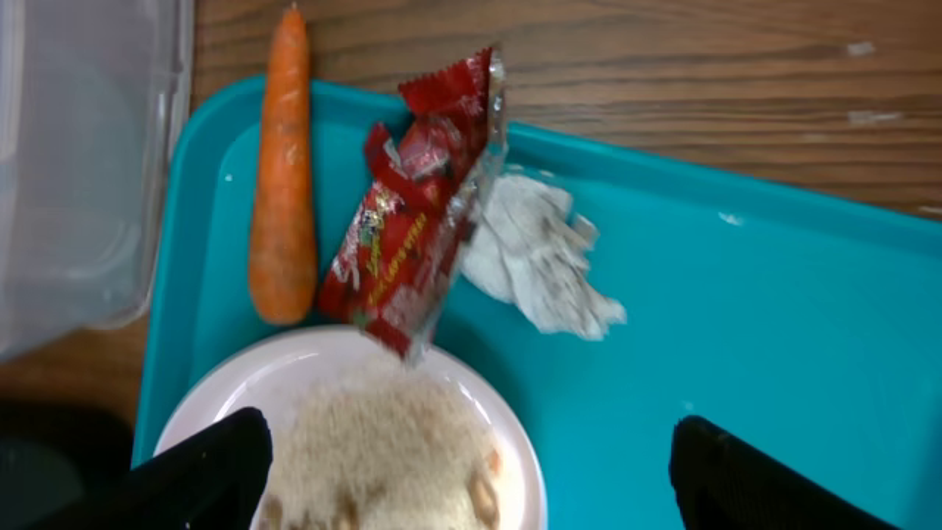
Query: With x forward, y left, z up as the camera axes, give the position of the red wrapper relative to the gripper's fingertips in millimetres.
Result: 119, 34, 34
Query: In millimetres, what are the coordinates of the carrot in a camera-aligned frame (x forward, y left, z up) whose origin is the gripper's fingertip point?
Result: 103, 77, 41
